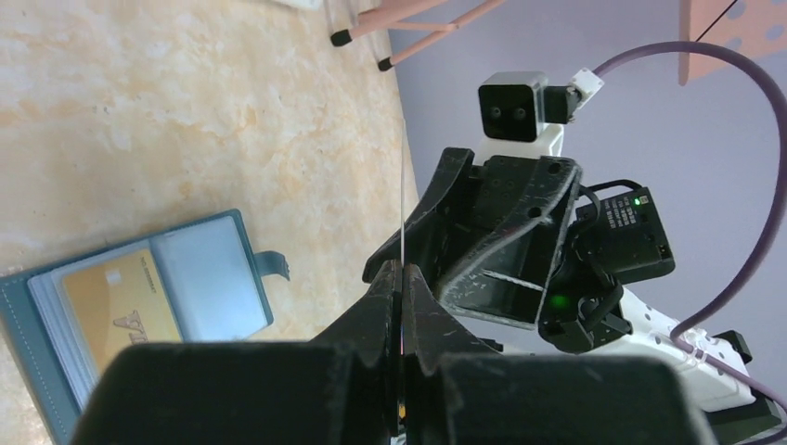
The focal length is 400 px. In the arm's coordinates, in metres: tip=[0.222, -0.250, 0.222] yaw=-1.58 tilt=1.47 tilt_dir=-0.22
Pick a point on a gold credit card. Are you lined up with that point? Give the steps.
Gold credit card: at (113, 289)
Where the gripper would land if lowered vertically: (87, 321)
Error right in the picture ≈ 0.008 m
Error up in the picture ≈ 0.021 m
Picture right, in the arm's axes = (cos(yaw), sin(yaw)) = (cos(-1.58), sin(-1.58)) = (-0.009, -1.000)
Picture up, in the arm's axes = (-sin(yaw), cos(yaw)) = (1.000, -0.009)
Move = error right * picture right + error up * picture up = 0.008 * (-0.009, -1.000) + 0.021 * (1.000, -0.009) = (0.021, -0.008) m
New position = tip + move = (0.222, -0.250) + (0.021, -0.008) = (0.243, -0.258) m
Distance to move = sqrt(0.021^2 + (-0.008)^2) = 0.022 m
Lined up (within 0.02 m)? 0.022 >= 0.02, so no
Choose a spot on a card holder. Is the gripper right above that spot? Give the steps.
Card holder: at (212, 268)
Where the gripper would land if lowered vertically: (87, 321)
Error right in the picture ≈ 0.067 m
Error up in the picture ≈ 0.054 m
Picture right, in the arm's axes = (cos(yaw), sin(yaw)) = (cos(-1.58), sin(-1.58)) = (-0.009, -1.000)
Picture up, in the arm's axes = (-sin(yaw), cos(yaw)) = (1.000, -0.009)
Move = error right * picture right + error up * picture up = 0.067 * (-0.009, -1.000) + 0.054 * (1.000, -0.009) = (0.053, -0.067) m
New position = tip + move = (0.222, -0.250) + (0.053, -0.067) = (0.275, -0.317) m
Distance to move = sqrt(0.053^2 + (-0.067)^2) = 0.085 m
Lined up (within 0.02 m)? 0.085 >= 0.02, so no
